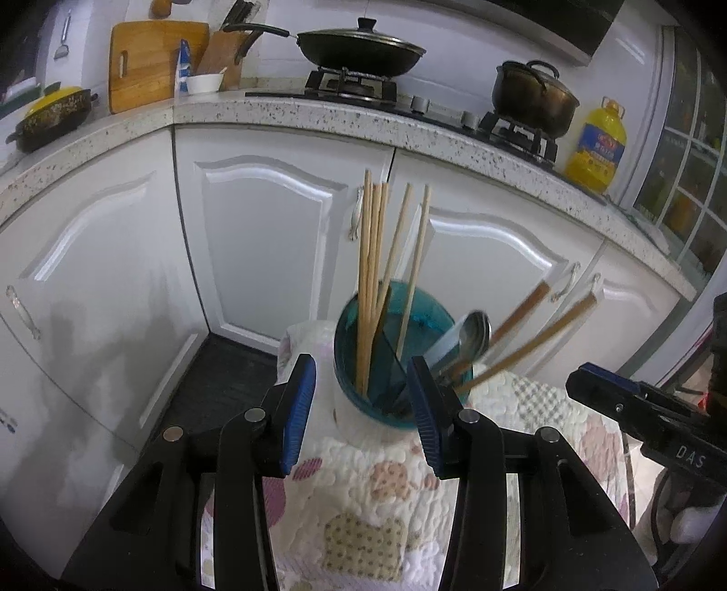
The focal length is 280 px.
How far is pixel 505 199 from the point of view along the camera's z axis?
15.67 inches

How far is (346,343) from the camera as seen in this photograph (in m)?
0.22

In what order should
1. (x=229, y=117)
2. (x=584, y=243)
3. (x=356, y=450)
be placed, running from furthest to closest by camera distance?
(x=584, y=243), (x=229, y=117), (x=356, y=450)

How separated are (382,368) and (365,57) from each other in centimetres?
61.7

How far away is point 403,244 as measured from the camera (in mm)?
501

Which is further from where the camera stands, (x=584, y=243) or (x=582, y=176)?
(x=582, y=176)

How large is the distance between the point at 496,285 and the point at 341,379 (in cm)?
44.0

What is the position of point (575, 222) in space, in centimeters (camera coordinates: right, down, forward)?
(38.8, -13.5, 38.2)

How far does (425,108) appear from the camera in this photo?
413mm

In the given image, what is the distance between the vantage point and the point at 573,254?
16.73 inches

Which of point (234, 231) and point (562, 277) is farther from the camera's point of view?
point (234, 231)

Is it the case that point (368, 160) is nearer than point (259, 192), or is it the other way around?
point (368, 160)

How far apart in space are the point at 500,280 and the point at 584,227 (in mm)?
205

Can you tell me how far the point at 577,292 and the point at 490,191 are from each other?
1.045 ft

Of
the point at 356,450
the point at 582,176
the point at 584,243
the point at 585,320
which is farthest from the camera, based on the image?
the point at 582,176

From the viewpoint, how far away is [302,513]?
0.20 metres

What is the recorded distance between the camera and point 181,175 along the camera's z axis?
0.47 m

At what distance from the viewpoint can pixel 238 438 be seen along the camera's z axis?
0.214ft

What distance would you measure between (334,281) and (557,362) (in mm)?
644

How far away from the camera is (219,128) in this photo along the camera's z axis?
39.4 centimetres

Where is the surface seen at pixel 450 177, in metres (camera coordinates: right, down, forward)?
(0.143, -0.190, 0.398)

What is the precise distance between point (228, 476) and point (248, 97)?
0.56m

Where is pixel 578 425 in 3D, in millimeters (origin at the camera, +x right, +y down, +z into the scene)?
(349, 204, 309)
